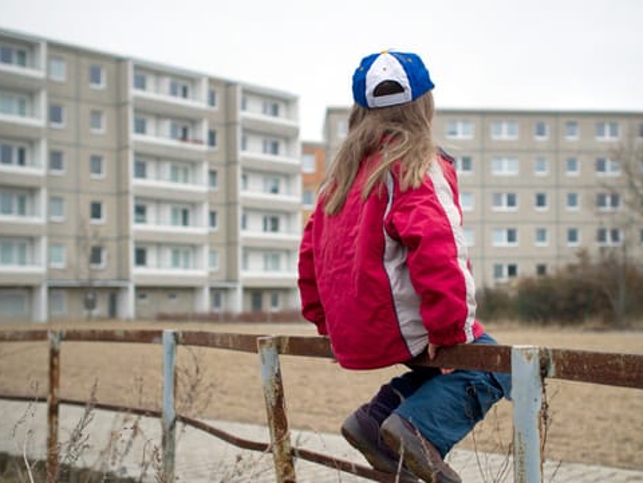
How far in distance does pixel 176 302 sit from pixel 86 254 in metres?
12.5

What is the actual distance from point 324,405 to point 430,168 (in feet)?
27.4

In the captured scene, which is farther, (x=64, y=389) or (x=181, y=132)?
(x=181, y=132)

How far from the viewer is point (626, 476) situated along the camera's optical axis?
231 inches

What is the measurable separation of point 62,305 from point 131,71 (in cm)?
1485

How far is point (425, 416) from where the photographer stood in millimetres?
2530

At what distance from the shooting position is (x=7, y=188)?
156 feet

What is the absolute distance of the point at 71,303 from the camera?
51.1 m

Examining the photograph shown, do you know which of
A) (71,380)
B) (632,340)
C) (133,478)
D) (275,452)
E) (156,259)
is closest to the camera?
(275,452)

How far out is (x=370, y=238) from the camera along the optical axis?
2.51 m

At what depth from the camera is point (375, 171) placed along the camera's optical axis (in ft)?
8.41

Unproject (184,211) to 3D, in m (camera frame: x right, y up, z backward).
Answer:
(-9.12, 2.00, -56.54)

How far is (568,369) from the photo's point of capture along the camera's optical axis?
2.13 metres

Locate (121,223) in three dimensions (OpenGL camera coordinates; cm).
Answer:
(-1241, 112, -5269)

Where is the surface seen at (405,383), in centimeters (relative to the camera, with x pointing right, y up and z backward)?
(27, -45, -274)

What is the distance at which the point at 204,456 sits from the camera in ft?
20.5

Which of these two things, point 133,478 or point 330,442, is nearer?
point 133,478

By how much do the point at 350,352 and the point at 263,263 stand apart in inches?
2299

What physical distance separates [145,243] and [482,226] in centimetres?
2481

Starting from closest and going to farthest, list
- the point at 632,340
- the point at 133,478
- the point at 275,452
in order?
1. the point at 275,452
2. the point at 133,478
3. the point at 632,340

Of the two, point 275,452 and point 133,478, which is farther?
point 133,478

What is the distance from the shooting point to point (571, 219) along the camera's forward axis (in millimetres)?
63956

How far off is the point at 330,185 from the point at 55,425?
2998mm
